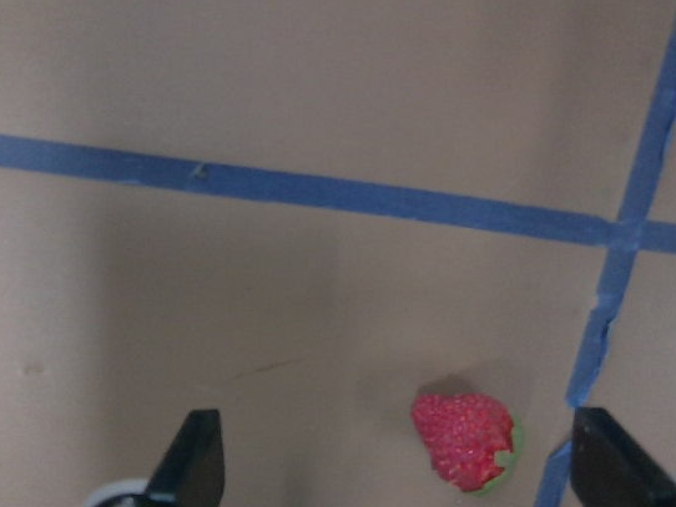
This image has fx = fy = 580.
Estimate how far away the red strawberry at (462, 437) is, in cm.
17.7
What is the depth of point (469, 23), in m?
0.170
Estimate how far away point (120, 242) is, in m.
0.185
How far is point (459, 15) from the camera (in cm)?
16.9
